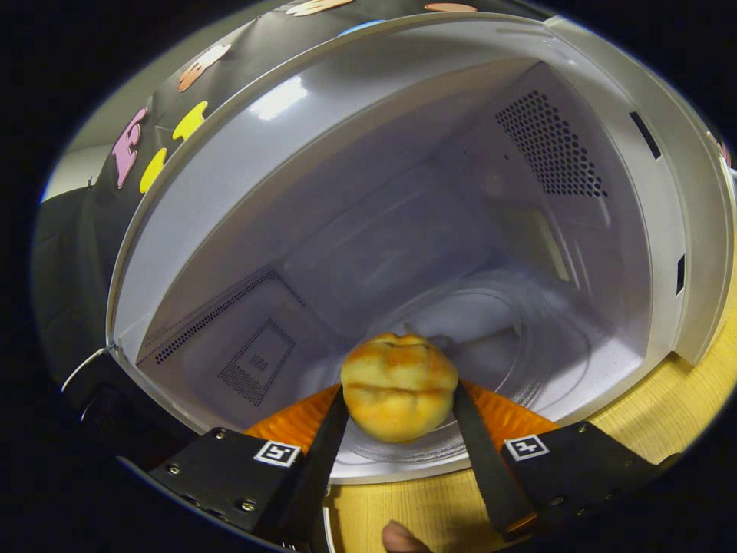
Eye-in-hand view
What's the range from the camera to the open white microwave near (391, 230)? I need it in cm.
29.1 cm
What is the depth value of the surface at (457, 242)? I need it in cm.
28.9 cm
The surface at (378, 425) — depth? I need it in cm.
9.6 cm
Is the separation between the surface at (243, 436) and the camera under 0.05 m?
nope
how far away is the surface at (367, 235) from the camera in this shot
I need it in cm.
29.6 cm
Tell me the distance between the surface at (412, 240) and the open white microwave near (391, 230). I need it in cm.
2.9 cm
